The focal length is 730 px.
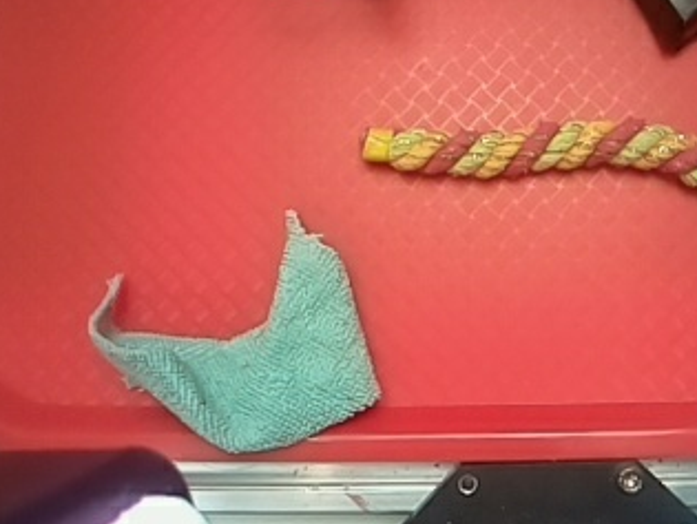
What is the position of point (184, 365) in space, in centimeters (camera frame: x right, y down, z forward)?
(-6.5, 4.1, 30.2)

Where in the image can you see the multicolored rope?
[664,151]

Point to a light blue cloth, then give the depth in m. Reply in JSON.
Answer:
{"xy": [244, 350], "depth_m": 0.299}

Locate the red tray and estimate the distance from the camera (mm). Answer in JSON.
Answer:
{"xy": [439, 423], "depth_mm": 292}

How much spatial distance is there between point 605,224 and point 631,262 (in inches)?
0.75

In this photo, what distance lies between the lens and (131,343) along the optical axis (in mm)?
305

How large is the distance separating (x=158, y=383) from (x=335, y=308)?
0.244ft

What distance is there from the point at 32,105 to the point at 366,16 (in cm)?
15.3

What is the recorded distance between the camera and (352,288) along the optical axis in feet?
1.017

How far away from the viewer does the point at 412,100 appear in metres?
0.310

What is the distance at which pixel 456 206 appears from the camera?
0.305 meters

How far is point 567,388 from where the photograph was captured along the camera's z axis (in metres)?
0.294

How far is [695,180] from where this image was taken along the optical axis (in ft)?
0.924

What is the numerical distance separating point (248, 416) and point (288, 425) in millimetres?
16

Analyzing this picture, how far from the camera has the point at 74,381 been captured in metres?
0.326

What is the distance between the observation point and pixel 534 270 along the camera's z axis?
29.8 cm

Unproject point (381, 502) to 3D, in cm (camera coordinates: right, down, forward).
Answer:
(1.3, 9.9, 30.4)
